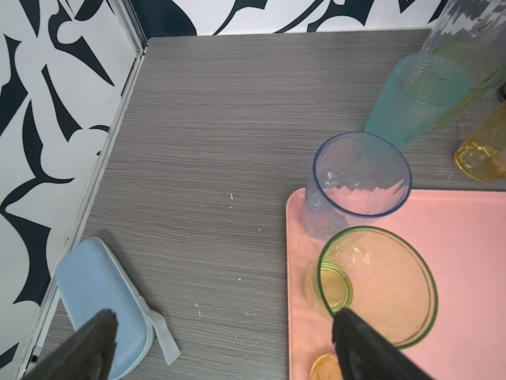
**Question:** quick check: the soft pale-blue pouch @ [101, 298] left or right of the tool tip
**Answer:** left

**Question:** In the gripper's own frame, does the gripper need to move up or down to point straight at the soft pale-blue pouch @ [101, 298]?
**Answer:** down

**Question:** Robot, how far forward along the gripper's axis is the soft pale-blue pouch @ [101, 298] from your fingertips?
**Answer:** 14.8 centimeters

